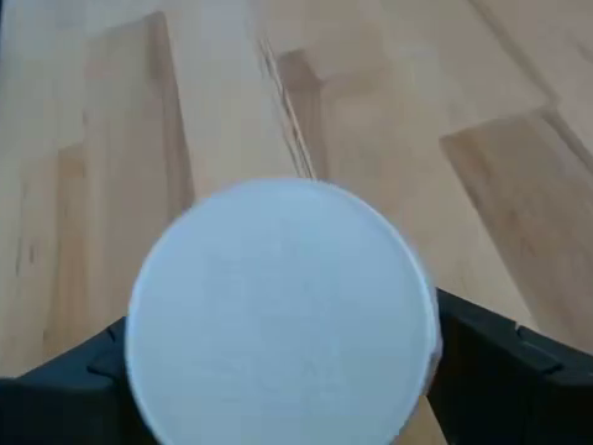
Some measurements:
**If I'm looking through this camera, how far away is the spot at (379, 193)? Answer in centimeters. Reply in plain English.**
Looking through the camera, the spot at (379, 193) is about 13.9 centimetres away.

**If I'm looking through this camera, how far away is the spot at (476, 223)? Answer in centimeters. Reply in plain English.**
Looking through the camera, the spot at (476, 223) is about 12.9 centimetres away.

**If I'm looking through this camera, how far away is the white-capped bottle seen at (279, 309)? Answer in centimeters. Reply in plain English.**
Looking through the camera, the white-capped bottle seen at (279, 309) is about 6.2 centimetres away.

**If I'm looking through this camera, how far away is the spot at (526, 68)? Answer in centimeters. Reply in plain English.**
Looking through the camera, the spot at (526, 68) is about 15.2 centimetres away.

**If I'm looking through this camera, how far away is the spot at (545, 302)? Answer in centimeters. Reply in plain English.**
Looking through the camera, the spot at (545, 302) is about 11.7 centimetres away.

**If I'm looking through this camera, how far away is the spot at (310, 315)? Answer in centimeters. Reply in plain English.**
Looking through the camera, the spot at (310, 315) is about 6.2 centimetres away.

